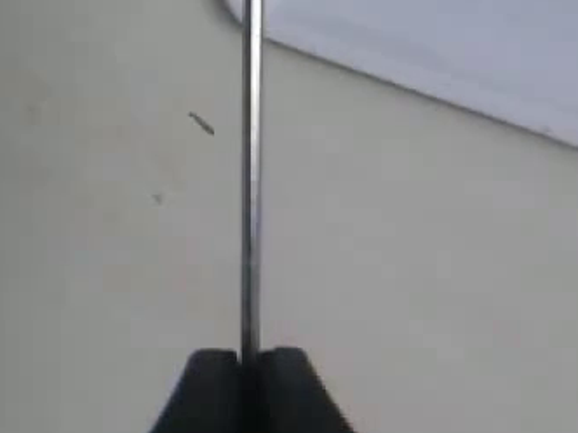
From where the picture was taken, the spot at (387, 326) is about 27.2 centimetres away.
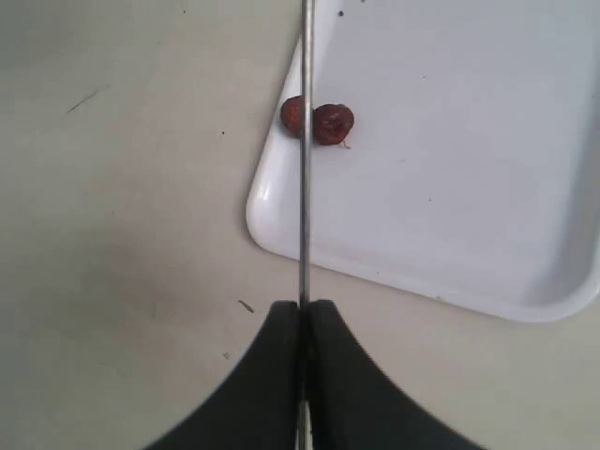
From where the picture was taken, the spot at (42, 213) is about 44.0 centimetres away.
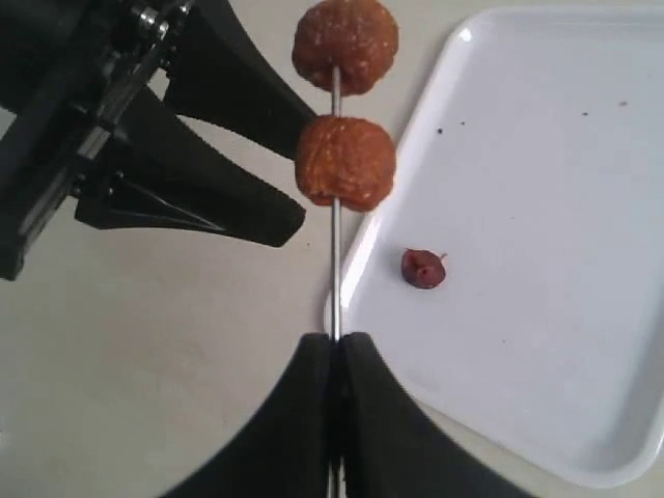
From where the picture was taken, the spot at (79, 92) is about 13.9 centimetres away.
